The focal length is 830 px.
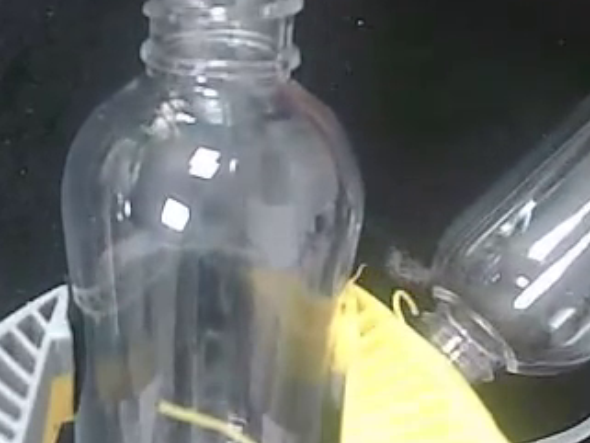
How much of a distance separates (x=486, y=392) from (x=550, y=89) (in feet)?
0.246

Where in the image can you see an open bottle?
(214, 173)

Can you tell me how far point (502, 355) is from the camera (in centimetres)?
18.4

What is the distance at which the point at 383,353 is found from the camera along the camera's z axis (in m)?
0.117

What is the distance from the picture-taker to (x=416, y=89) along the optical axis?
0.209 meters

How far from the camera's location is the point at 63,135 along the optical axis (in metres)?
0.198

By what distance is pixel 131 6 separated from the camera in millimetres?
202

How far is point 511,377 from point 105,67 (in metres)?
0.123

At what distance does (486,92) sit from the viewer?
0.211 m

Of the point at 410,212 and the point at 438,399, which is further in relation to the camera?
the point at 410,212

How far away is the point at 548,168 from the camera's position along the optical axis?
0.616ft

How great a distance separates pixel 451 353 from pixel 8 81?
121 millimetres

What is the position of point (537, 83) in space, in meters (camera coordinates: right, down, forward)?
(0.059, -0.034, 0.212)

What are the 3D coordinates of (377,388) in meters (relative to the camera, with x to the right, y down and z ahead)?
(0.010, 0.021, 0.110)

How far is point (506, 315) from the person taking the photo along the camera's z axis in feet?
0.592

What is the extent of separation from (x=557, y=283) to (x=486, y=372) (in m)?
0.024
